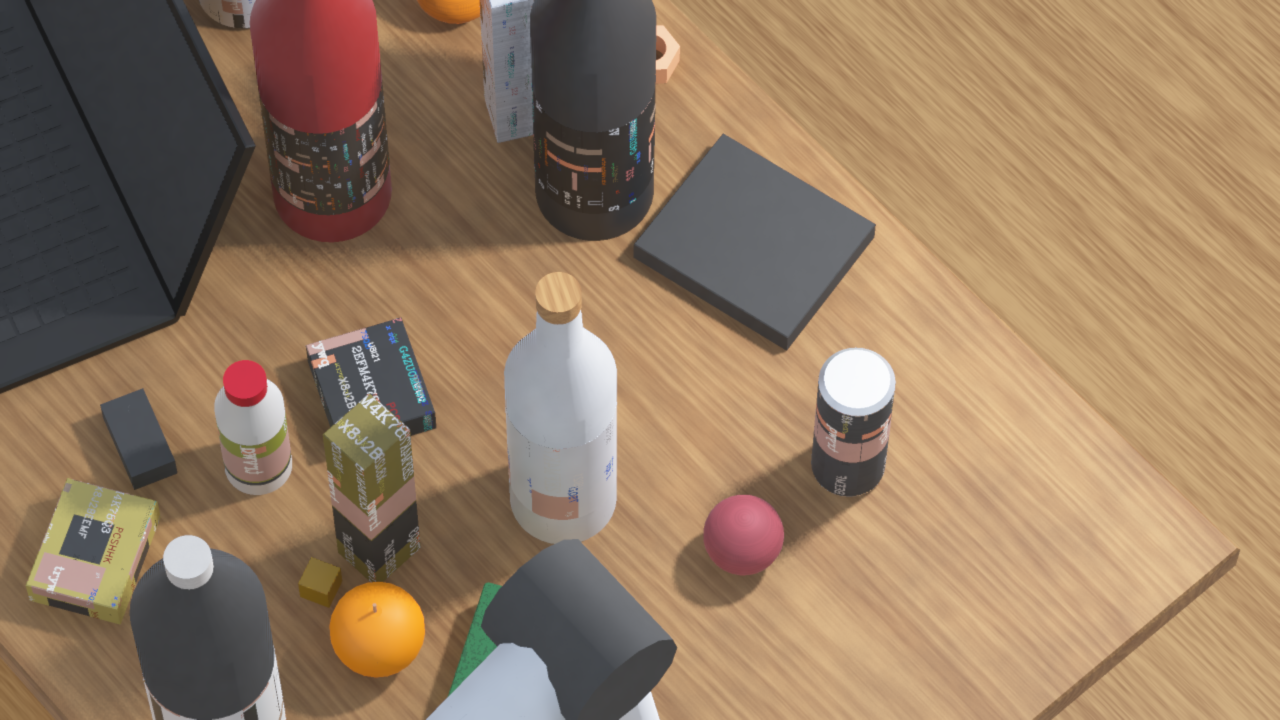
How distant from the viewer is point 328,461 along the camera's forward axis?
9.656ft

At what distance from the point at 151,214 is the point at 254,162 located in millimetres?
108

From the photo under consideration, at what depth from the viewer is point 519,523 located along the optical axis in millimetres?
3085

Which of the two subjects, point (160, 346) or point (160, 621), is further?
point (160, 346)

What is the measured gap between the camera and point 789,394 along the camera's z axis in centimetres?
313.6

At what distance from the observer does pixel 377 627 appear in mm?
2983

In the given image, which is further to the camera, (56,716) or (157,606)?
(56,716)

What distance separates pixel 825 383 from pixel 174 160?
0.499 meters

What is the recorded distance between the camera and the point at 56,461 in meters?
3.108

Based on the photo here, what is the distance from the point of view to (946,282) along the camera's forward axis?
318.0cm

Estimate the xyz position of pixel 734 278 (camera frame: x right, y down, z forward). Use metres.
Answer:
(0.069, -0.059, 3.157)

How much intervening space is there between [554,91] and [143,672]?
1.668ft

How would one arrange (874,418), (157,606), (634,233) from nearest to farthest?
(157,606), (874,418), (634,233)

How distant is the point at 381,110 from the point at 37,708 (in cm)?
101.5

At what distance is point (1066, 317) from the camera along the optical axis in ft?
13.453

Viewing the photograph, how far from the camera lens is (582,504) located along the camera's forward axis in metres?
3.028

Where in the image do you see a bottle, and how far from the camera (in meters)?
(205,637), 2.763 meters

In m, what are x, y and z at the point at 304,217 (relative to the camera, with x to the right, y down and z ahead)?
(-0.244, -0.104, 3.168)
